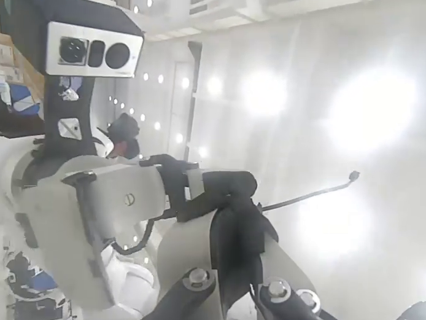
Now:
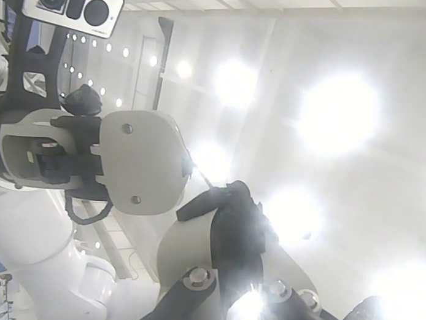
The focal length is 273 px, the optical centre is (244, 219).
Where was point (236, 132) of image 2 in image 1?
[268, 140]
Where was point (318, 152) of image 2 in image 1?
[355, 151]
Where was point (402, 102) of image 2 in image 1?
out of view
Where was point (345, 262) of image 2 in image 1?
[396, 265]
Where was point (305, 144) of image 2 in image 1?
[340, 144]
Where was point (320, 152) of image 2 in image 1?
[357, 150]
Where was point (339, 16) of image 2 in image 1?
[365, 10]
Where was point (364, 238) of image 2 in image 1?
[415, 237]
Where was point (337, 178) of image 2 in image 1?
[379, 176]
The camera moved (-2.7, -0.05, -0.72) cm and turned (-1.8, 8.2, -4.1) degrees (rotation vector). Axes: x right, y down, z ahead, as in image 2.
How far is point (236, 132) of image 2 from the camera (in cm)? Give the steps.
Same point in image 1: (268, 140)
Lens distortion: small
With the camera's turn undone = (268, 140) rotated by (1.8, -8.2, 4.1) degrees = (235, 131)
Shift in x = 235 - 236 = -1 px, too small to triangulate
Depth by eye: about 523.9 cm
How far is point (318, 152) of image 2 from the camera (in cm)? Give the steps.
Same point in image 1: (355, 151)
Lens distortion: small
With the camera's turn undone = (355, 151) rotated by (1.8, -8.2, 4.1) degrees = (317, 152)
Shift in x = 317 - 318 = -1 px, too small to triangulate
Depth by eye: about 454.4 cm
